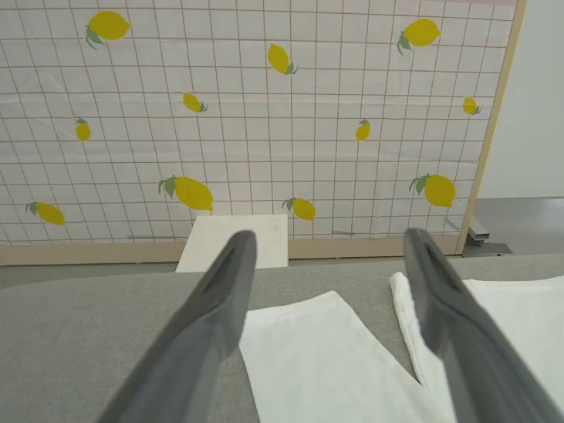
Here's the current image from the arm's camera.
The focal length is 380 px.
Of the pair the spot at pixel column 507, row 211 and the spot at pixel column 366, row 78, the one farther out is the spot at pixel column 507, row 211.
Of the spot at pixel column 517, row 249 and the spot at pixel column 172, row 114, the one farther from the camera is the spot at pixel column 517, row 249.
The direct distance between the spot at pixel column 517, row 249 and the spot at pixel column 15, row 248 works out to 135.5 cm.
